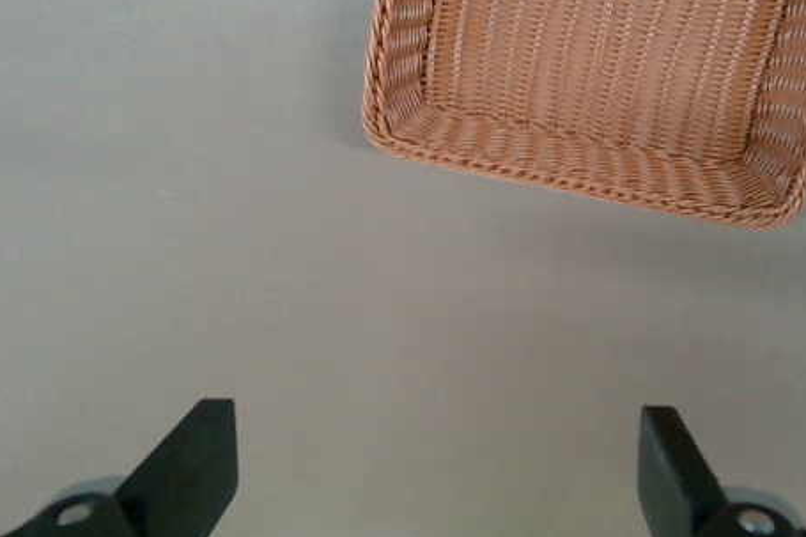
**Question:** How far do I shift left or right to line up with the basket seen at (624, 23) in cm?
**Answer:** right: 12.3 centimeters

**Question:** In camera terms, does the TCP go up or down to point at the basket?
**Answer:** up

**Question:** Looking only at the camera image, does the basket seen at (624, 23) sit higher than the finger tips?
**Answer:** yes

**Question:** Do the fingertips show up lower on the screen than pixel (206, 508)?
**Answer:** no

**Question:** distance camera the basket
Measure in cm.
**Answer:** 54.9 centimeters

